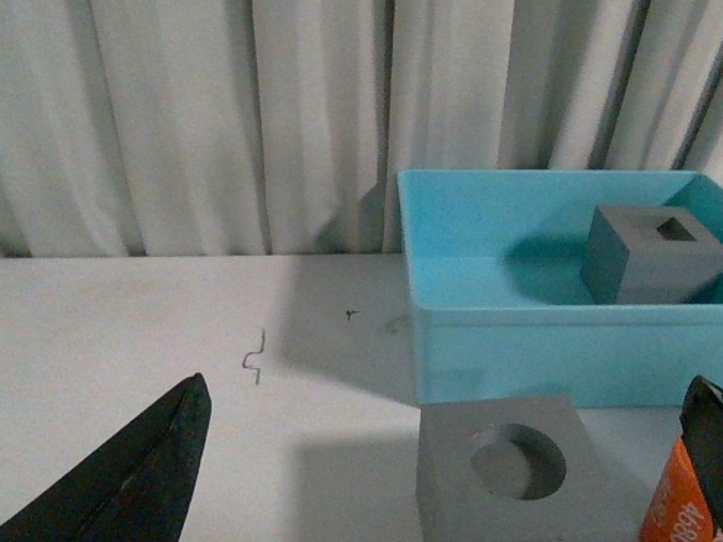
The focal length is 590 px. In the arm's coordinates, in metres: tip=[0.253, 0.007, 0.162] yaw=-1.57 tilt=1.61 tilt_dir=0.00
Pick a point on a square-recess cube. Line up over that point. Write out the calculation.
Square-recess cube: pixel (652, 254)
Going straight down, the gripper lands: below the image
Gap right in the image ≈ 0.225 m
Gap up in the image ≈ 0.348 m
Image right, in the arm's axes = (cos(yaw), sin(yaw)) = (cos(-1.57), sin(-1.57)) = (0.001, -1.000)
Image up, in the arm's axes = (-sin(yaw), cos(yaw)) = (1.000, 0.001)
Move = gap right · image right + gap up · image up = 0.225 · (0.001, -1.000) + 0.348 · (1.000, 0.001) = (0.348, -0.225) m
New position = tip + move = (0.253, 0.007) + (0.348, -0.225) = (0.601, -0.218) m
Length of the move = √(0.348² + (-0.225)²) = 0.414 m
Already lined up (within 0.02 m)? 0.414 ≥ 0.02, so no
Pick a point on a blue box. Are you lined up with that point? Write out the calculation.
Blue box: pixel (646, 352)
Going straight down, the gripper lands: below the image
Gap right in the image ≈ 0.187 m
Gap up in the image ≈ 0.252 m
Image right, in the arm's axes = (cos(yaw), sin(yaw)) = (cos(-1.57), sin(-1.57)) = (0.001, -1.000)
Image up, in the arm's axes = (-sin(yaw), cos(yaw)) = (1.000, 0.001)
Move = gap right · image right + gap up · image up = 0.187 · (0.001, -1.000) + 0.252 · (1.000, 0.001) = (0.252, -0.187) m
New position = tip + move = (0.253, 0.007) + (0.252, -0.187) = (0.505, -0.180) m
Length of the move = √(0.252² + (-0.187)²) = 0.314 m
Lined up (within 0.02 m)? 0.314 ≥ 0.02, so no
